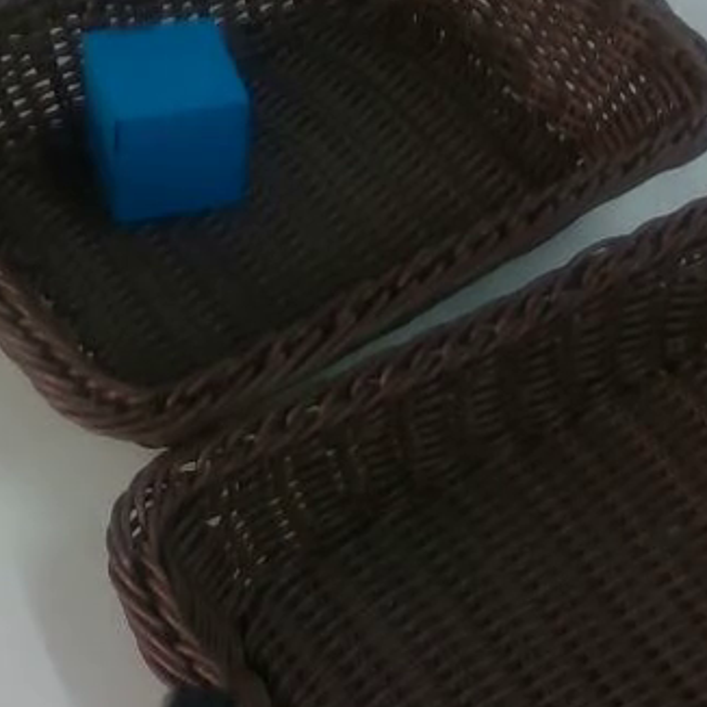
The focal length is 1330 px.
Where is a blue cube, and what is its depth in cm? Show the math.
Location: (163, 118)
Opposite edges: (157, 24), (181, 213)
Size in the image = √((181 - 157)² + (213 - 24)²) = 191 px
True size ≈ 6.8 cm
Depth = focal length · true size / size in the image = 1330 · 6.8 / 191 = 47.4 cm
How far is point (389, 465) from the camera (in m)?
0.444
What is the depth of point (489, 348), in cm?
43.5
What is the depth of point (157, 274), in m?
0.489
